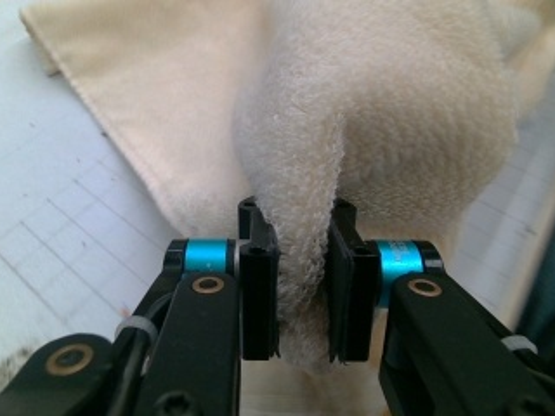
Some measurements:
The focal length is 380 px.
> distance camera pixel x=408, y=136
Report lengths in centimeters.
10.4 cm
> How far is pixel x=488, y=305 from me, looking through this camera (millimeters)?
194 mm
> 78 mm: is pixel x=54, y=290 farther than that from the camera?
Yep
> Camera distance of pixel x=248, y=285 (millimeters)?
83 mm
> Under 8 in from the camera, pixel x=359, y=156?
Yep
